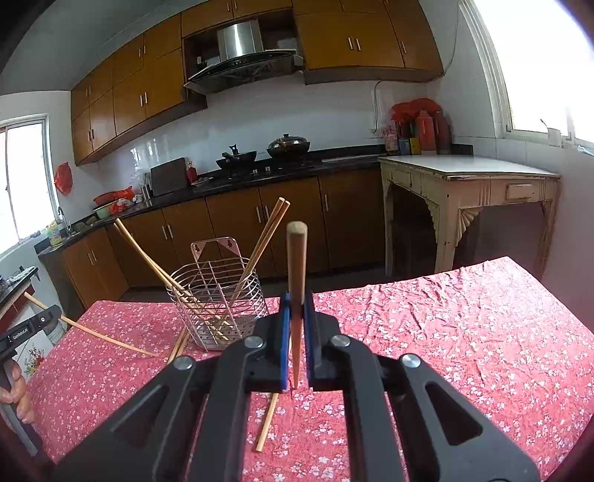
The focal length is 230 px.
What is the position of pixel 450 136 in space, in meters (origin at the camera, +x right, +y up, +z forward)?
(1.227, 0.839, 1.367)

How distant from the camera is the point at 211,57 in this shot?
146.6cm

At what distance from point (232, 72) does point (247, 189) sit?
91.8cm

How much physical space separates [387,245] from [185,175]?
178.2 cm

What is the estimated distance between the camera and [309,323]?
9.1cm

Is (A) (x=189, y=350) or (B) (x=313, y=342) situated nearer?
(B) (x=313, y=342)

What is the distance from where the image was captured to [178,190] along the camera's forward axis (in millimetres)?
1821

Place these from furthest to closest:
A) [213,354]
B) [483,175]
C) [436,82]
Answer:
1. [436,82]
2. [483,175]
3. [213,354]

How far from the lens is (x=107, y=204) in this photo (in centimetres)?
172.4

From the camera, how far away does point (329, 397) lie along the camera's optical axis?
0.775 ft

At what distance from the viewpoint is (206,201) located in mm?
1432

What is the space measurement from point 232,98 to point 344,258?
5.377ft

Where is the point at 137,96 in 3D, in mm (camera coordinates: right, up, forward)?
(-1338, 1226, 1272)

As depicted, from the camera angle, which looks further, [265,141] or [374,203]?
[265,141]

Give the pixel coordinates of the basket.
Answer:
[219, 300]

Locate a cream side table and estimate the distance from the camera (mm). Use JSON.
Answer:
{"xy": [468, 193], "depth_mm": 560}

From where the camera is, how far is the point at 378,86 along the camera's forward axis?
1554 mm

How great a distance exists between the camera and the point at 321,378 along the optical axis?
66 mm

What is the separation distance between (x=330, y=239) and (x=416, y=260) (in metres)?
0.61
